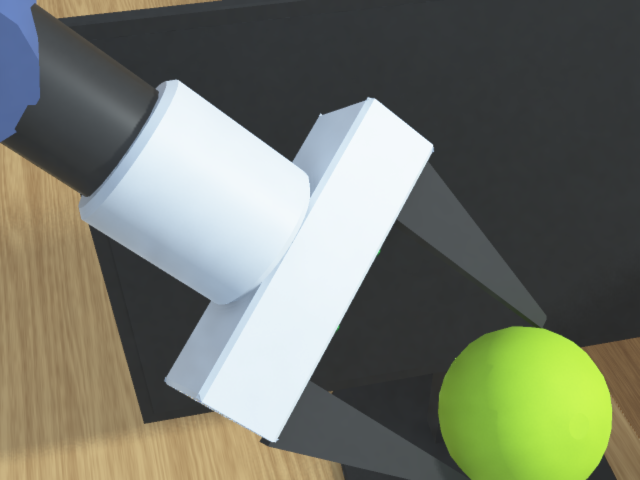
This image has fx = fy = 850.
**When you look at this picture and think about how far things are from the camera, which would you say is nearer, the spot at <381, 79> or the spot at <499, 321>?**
the spot at <381, 79>

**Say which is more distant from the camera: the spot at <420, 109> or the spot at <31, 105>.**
the spot at <420, 109>

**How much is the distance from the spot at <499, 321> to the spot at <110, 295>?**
10.8 inches

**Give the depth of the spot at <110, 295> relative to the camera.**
20.1 inches

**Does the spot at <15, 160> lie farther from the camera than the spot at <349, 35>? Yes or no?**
yes

